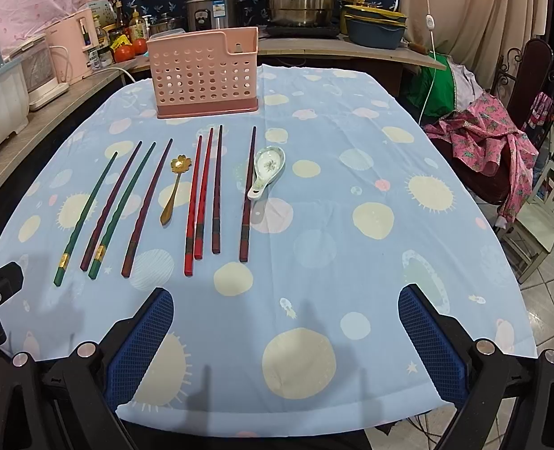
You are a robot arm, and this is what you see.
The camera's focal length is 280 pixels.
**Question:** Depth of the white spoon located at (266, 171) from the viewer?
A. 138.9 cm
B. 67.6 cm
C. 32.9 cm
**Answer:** C.

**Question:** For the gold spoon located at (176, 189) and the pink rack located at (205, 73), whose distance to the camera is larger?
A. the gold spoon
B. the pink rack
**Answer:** B.

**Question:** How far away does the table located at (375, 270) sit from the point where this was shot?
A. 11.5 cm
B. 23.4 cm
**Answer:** B.

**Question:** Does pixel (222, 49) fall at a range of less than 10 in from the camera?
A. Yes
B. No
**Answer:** B.

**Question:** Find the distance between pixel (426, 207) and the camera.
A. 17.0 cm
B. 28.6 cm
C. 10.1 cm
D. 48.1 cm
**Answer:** B.

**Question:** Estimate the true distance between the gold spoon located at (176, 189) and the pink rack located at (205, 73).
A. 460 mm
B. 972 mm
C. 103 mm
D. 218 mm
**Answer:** D.

